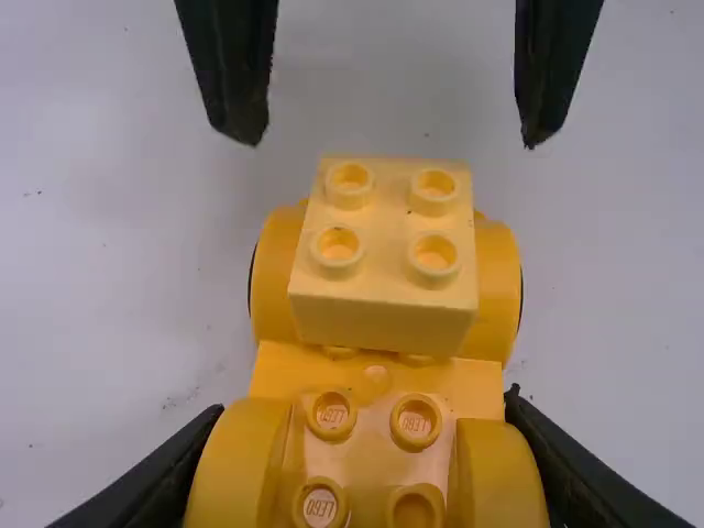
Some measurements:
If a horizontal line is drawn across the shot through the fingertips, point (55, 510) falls below it.
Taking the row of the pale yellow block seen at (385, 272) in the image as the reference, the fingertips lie below it.
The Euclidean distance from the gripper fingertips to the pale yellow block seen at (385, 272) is 1.6 inches.
